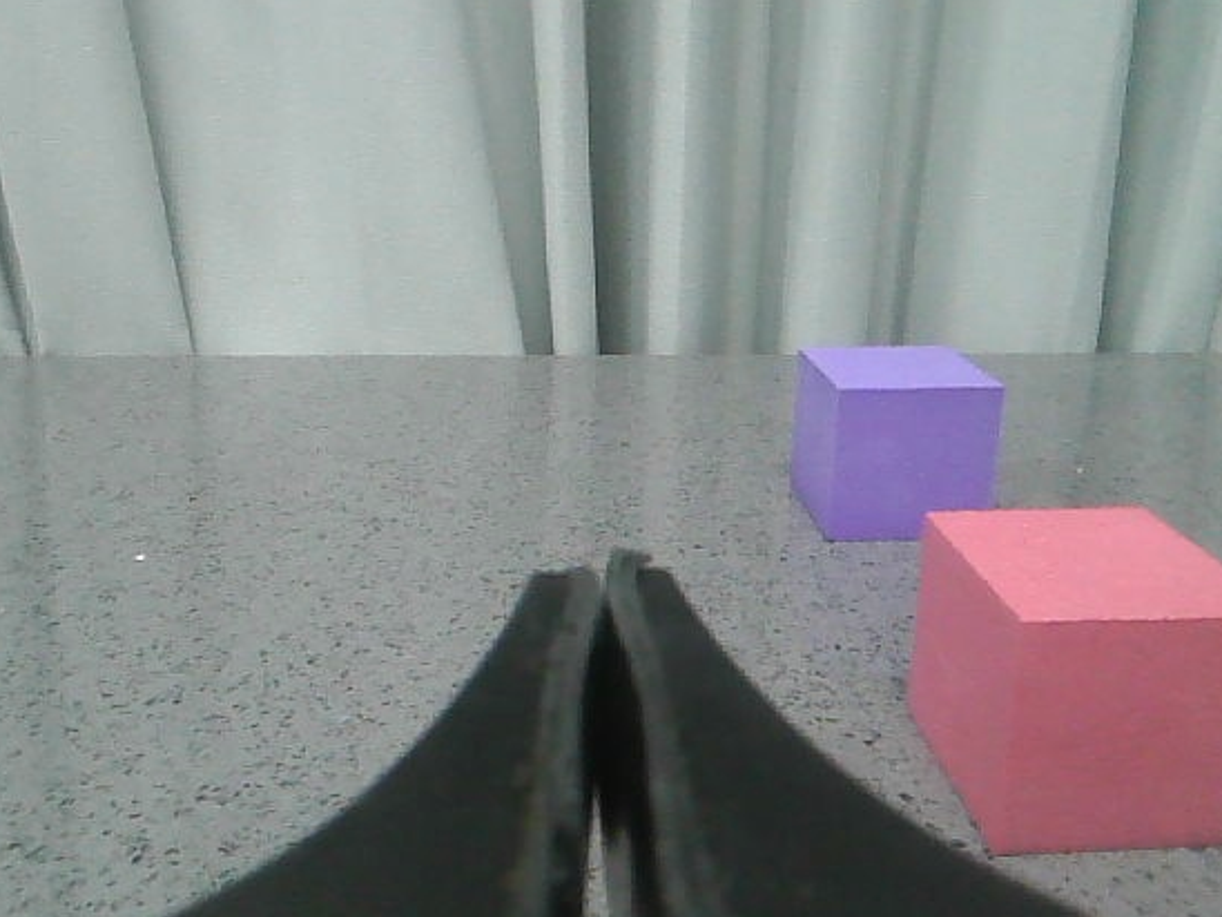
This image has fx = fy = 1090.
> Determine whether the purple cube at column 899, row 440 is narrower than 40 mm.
no
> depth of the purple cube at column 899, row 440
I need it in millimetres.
396 mm
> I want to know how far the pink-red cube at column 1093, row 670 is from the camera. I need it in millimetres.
236 mm
